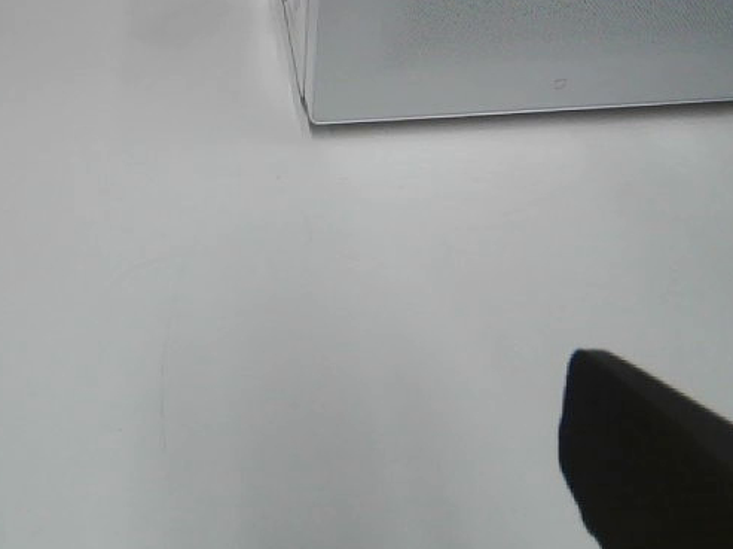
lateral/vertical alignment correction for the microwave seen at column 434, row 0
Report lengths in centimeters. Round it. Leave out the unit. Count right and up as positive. (11, 3)
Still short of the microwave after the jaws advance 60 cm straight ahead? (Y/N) N
